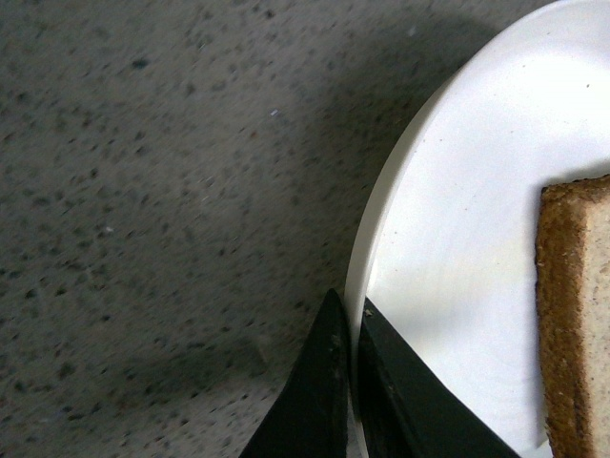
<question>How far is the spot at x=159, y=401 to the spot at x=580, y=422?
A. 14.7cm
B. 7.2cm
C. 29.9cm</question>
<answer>A.</answer>
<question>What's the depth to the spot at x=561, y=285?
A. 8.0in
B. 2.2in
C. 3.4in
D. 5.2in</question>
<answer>D.</answer>
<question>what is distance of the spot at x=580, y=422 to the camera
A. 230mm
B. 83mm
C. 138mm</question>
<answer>C.</answer>
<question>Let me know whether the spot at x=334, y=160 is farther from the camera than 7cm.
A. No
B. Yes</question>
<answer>B.</answer>
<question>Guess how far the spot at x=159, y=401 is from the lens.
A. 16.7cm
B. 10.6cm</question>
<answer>B.</answer>
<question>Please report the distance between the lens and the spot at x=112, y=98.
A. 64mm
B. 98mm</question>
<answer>B.</answer>
